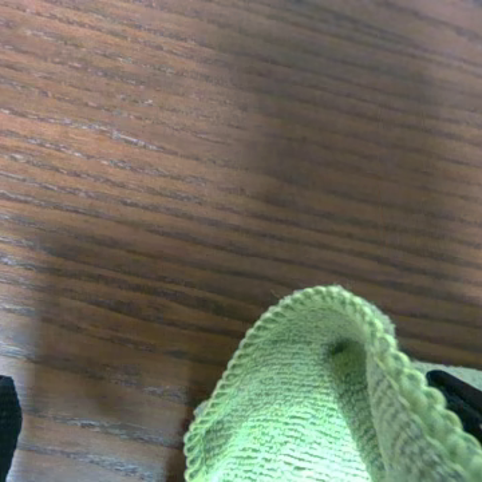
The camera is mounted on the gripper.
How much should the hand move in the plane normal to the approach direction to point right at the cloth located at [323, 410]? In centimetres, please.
right: 3.3 centimeters, down: 2.6 centimeters
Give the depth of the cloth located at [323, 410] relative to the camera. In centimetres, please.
12.4 centimeters
